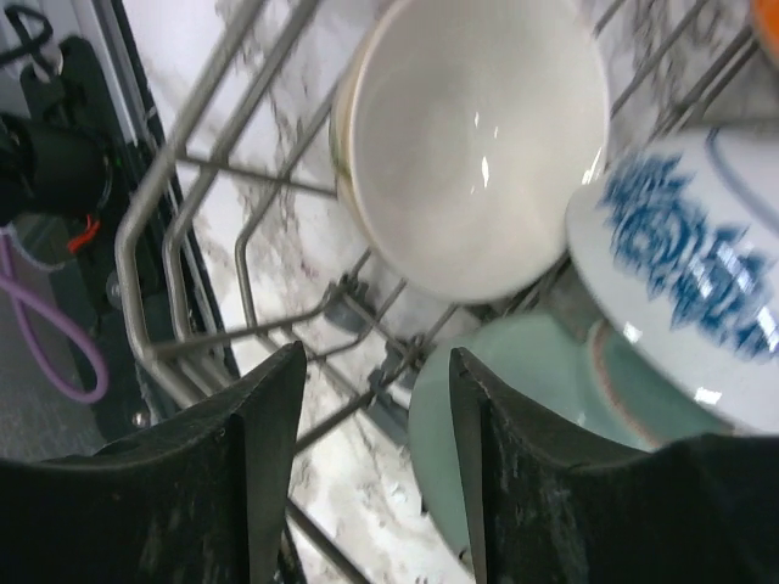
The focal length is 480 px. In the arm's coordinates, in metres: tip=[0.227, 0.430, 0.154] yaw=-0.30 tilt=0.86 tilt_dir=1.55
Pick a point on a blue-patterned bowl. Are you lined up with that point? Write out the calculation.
Blue-patterned bowl: at (674, 234)
Spot straight below the gripper: (458, 315)
Error right in the picture ~ 0.086 m
Error up in the picture ~ 0.035 m
Picture right, in the arm's axes = (cos(yaw), sin(yaw)) = (cos(-0.30), sin(-0.30)) = (0.955, -0.296)
Picture up, in the arm's axes = (-sin(yaw), cos(yaw)) = (0.296, 0.955)
Move = error right * picture right + error up * picture up = 0.086 * (0.955, -0.296) + 0.035 * (0.296, 0.955) = (0.092, 0.008) m
New position = tip + move = (0.227, 0.430) + (0.092, 0.008) = (0.319, 0.438) m
Length of the move = sqrt(0.092**2 + 0.008**2) = 0.092 m
Lined up (within 0.02 m)? 0.092 >= 0.02, so no
